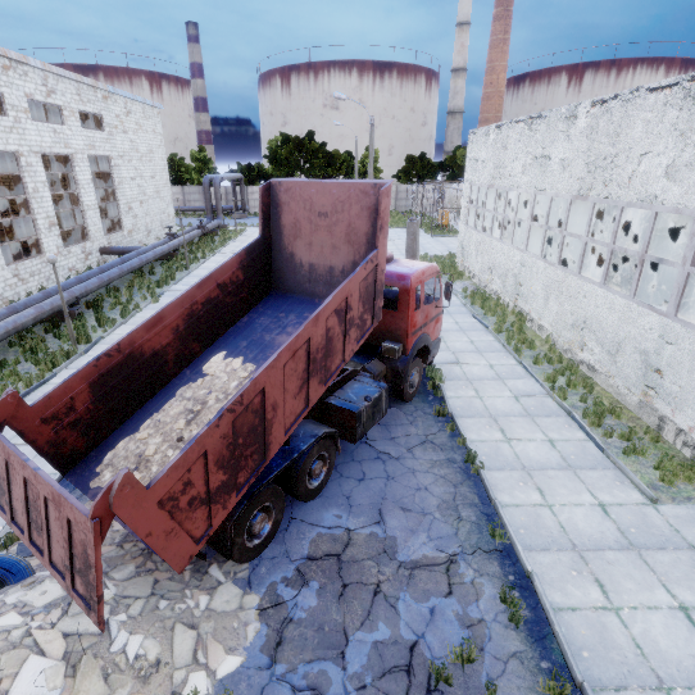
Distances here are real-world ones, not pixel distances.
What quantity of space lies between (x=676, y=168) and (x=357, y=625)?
11550mm

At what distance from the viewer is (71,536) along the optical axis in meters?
4.57

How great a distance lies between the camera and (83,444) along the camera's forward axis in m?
6.88

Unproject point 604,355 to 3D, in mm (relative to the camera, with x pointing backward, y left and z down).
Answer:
(-12323, -7528, 212)

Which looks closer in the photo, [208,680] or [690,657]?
[208,680]

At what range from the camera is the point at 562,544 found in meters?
7.44

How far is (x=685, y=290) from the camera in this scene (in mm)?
9593

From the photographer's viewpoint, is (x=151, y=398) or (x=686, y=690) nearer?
(x=686, y=690)

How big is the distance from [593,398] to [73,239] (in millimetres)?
34961

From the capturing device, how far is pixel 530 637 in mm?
6025

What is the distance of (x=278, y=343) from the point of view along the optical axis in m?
8.33

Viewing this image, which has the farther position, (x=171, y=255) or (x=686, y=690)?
(x=171, y=255)

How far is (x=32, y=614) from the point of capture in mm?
5275

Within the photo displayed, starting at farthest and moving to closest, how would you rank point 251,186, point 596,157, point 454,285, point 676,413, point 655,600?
point 251,186 → point 454,285 → point 596,157 → point 676,413 → point 655,600

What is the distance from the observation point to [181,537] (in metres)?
5.15

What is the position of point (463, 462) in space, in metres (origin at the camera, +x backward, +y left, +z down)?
(-9.35, -2.57, 2.53)

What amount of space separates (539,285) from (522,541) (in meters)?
11.2

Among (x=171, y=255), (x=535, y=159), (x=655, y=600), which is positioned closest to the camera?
(x=655, y=600)

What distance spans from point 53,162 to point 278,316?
30.2m

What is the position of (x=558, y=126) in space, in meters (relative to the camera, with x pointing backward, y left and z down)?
(-14.29, -7.39, -7.79)

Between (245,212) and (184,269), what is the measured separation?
108 ft

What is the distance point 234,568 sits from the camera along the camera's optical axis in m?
6.81

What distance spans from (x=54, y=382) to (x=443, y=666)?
41.8ft
